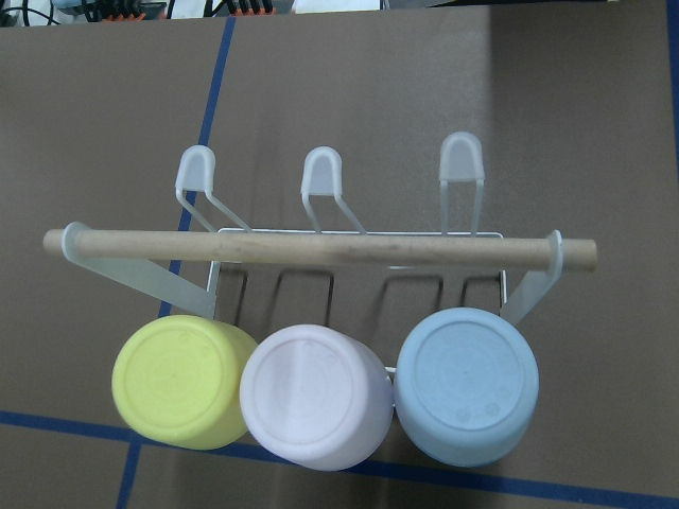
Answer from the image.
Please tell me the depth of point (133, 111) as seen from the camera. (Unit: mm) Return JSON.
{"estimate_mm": 477}
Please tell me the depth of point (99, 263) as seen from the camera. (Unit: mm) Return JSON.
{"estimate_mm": 252}
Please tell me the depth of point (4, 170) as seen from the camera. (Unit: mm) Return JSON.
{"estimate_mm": 481}
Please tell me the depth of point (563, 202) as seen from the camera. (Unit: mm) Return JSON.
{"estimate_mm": 380}
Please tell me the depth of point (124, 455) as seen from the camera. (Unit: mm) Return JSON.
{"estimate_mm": 375}
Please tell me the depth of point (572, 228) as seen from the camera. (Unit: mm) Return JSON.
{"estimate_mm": 373}
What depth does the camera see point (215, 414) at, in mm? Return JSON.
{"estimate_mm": 217}
